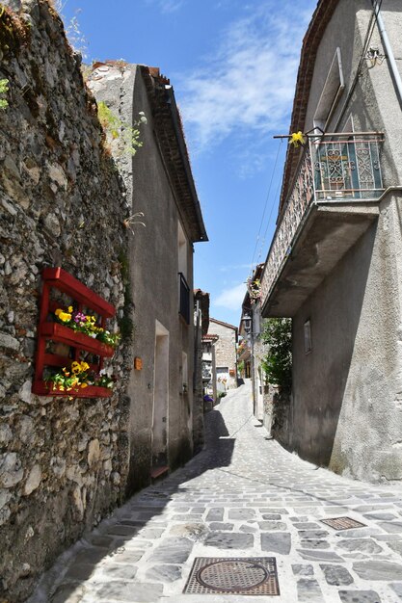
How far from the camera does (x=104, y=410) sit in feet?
13.7

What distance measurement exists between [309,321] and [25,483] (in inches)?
291

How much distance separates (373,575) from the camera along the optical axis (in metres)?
2.69

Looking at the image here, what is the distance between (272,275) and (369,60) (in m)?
4.70

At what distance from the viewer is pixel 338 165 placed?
6391mm

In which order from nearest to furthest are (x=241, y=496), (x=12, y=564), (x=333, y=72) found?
(x=12, y=564)
(x=241, y=496)
(x=333, y=72)

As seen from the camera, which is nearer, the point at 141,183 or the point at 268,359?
the point at 141,183

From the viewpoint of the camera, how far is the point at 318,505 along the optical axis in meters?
4.41

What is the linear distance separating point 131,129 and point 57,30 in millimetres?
2268

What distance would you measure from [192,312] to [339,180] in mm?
6077

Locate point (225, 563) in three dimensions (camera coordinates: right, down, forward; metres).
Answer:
(0.16, 1.80, 2.97)

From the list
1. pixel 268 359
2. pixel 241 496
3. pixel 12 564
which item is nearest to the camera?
pixel 12 564

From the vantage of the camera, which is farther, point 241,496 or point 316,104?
point 316,104

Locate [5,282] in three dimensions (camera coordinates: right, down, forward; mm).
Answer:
(-1126, -108, 2496)

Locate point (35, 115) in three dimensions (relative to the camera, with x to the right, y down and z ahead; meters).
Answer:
(-1.16, -1.30, 3.03)

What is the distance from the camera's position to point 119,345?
4773 millimetres

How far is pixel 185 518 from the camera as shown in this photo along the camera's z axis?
405 centimetres

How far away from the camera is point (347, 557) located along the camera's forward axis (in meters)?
2.98

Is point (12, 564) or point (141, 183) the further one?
point (141, 183)

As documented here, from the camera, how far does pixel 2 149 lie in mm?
2559

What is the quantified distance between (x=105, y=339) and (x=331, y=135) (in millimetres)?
4597

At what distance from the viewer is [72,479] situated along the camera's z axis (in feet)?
10.9

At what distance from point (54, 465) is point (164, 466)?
14.7 ft
